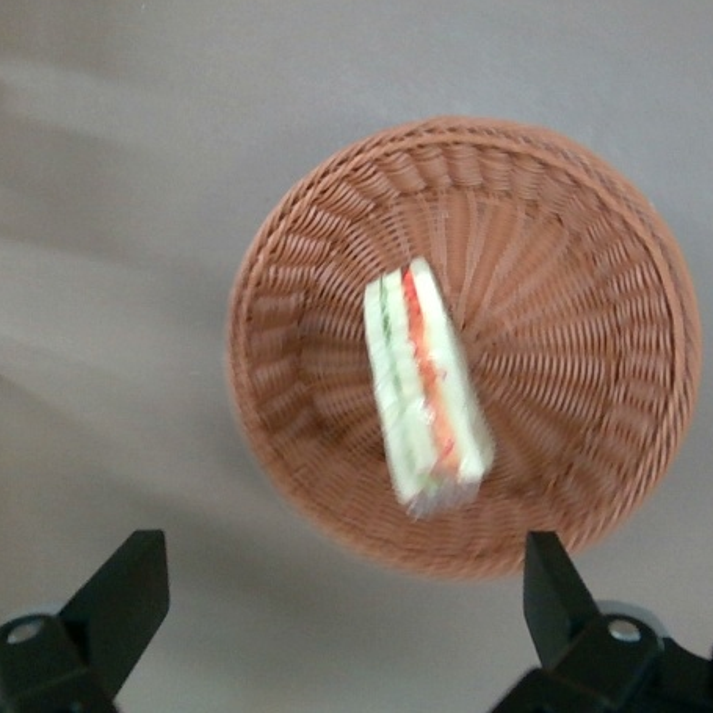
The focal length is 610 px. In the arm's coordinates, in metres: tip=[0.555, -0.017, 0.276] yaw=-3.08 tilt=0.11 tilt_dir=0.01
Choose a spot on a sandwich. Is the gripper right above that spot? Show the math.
Sandwich: pixel (427, 390)
Spot straight below the gripper: (408, 387)
Offset right in the picture ≈ 0.010 m
Offset up in the picture ≈ -0.002 m
Picture right, in the arm's axes = (cos(yaw), sin(yaw)) = (cos(-3.08), sin(-3.08)) = (-0.998, -0.062)
Picture up, in the arm's axes = (-sin(yaw), cos(yaw)) = (0.062, -0.998)
Move = offset right × picture right + offset up × picture up = 0.010 × (-0.998, -0.062) + (-0.002) × (0.062, -0.998) = (-0.010, 0.001) m
New position = tip + move = (0.555, -0.017) + (-0.010, 0.001) = (0.545, -0.016) m
Length of the move = √((-0.010)² + 0.001²) = 0.010 m
Lined up (within 0.02 m)? 0.010 < 0.02, so yes
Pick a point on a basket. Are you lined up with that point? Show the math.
Basket: pixel (582, 276)
Spot straight below the gripper: (408, 387)
Offset right in the picture ≈ 0.108 m
Offset up in the picture ≈ 0.056 m
Picture right, in the arm's axes = (cos(yaw), sin(yaw)) = (cos(-3.08), sin(-3.08)) = (-0.998, -0.062)
Picture up, in the arm's axes = (-sin(yaw), cos(yaw)) = (0.062, -0.998)
Move = offset right × picture right + offset up × picture up = 0.108 × (-0.998, -0.062) + 0.056 × (0.062, -0.998) = (-0.104, -0.063) m
New position = tip + move = (0.555, -0.017) + (-0.104, -0.063) = (0.451, -0.080) m
Length of the move = √((-0.104)² + (-0.063)²) = 0.122 m
Lined up (within 0.02 m)? 0.122 ≥ 0.02, so no
